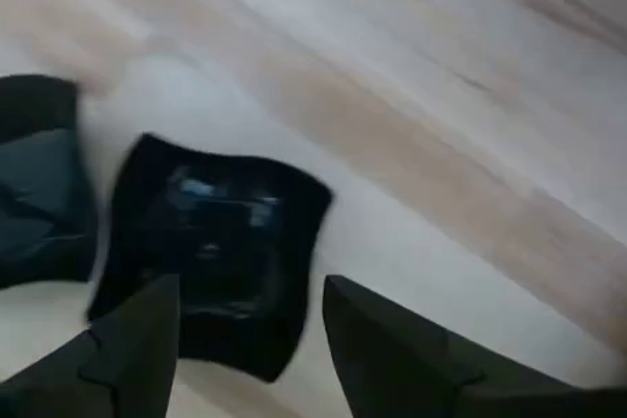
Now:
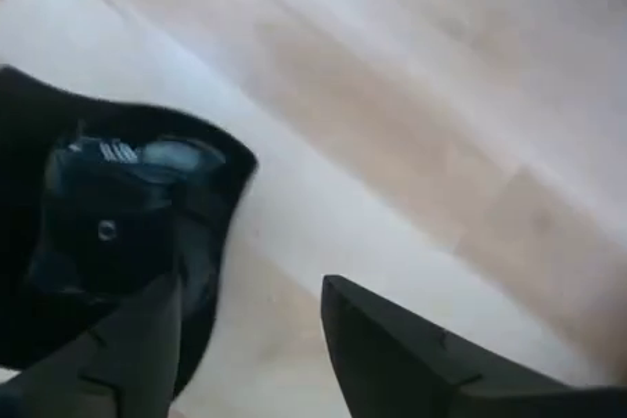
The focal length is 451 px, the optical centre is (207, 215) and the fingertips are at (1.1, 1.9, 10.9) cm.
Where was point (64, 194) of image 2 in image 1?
[171, 222]
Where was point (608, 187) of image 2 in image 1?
[610, 205]
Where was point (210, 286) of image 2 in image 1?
[296, 295]
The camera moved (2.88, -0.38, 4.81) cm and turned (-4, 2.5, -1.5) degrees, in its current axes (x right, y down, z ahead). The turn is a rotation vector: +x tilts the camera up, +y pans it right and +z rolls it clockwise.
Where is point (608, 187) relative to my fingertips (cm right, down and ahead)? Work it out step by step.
In image 1: (610, 205)
Lens distortion: small
Without the rotation = (610, 205) rotated by (4, -2.5, 1.5) degrees = (578, 184)
Disparity in x = 578 − 608 = -30 px
Pixels from centre = 578 − 207 = 371 px
Depth = (focal length × move right − pixels from centre × move ahead) ÷ disparity = (451 × 2.88 − 371 × 4.81) ÷ (-30) = (1298.88 − 1784.51) ÷ (-30) = -485.63 ÷ (-30) = 16.2 cm
Right of the camera ≈ 14.6 cm
Down from the camera ≈ -1.0 cm
From the fingertips = (right, down, depth) − fingertips = (14.6, -1.0, 16.2) − (1.1, 1.9, 10.9) = (13.5, -2.9, 5.3) cm
Between the fingers? no
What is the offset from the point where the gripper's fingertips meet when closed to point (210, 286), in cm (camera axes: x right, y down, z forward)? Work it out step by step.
In image 1: (296, 295)
Lens distortion: small
Without the rotation = (296, 295) rotated by (4, -2.5, 1.5) degrees = (273, 264)
Disparity in x = 273 − 210 = 63 px
Pixels from centre = 273 − 207 = 66 px
Depth = (focal length × move right − pixels from centre × move ahead) ÷ disparity = (451 × 2.88 − 66 × 4.81) ÷ 63 = (1298.88 − 317.46) ÷ 63 = 981.42 ÷ 63 = 15.6 cm
Right of the camera = (x − centre x) × depth ÷ focal length = (210 − 207) × 15.6 ÷ 451 = 0.1 cm
Down from the camera = (y − centre y) × depth ÷ focal length = (286 − 215) × 15.6 ÷ 451 = 2.5 cm
From the fingertips = (right, down, depth) − fingertips = (0.1, 2.5, 15.6) − (1.1, 1.9, 10.9) = (-1.0, 0.6, 4.7) cm
Between the fingers? no
